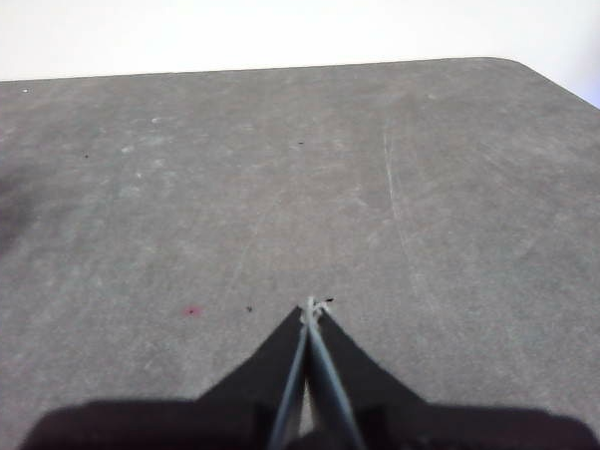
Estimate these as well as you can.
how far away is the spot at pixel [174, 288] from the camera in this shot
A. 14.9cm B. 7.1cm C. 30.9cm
C.
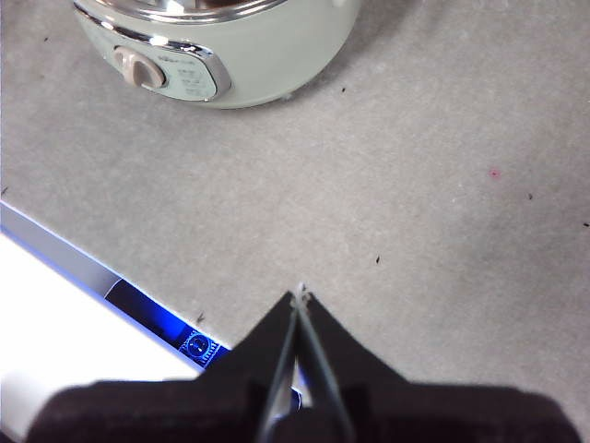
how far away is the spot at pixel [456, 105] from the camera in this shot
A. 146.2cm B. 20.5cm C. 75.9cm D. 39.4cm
D.
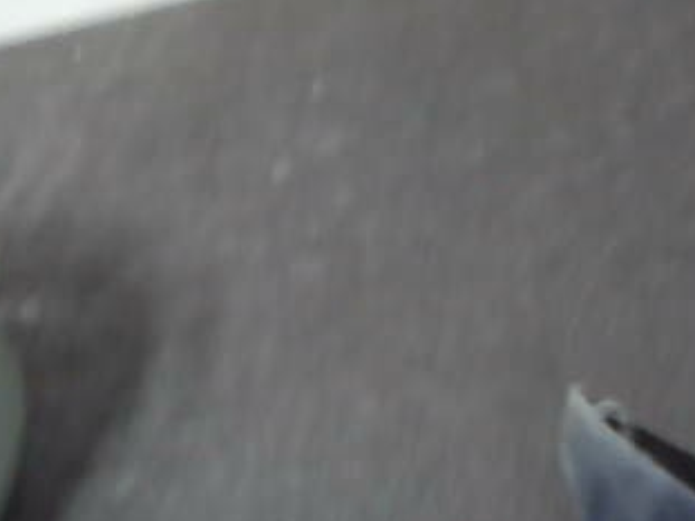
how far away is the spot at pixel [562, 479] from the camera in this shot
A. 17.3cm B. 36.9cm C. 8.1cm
B.
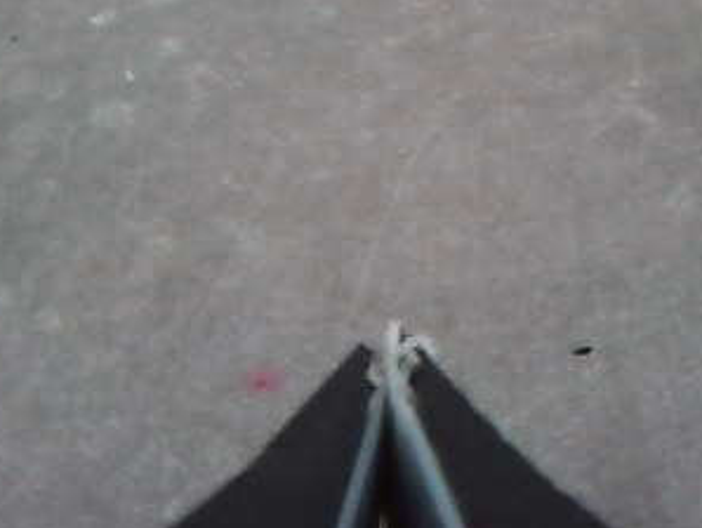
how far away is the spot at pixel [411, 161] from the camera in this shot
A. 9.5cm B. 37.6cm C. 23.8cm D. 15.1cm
B.
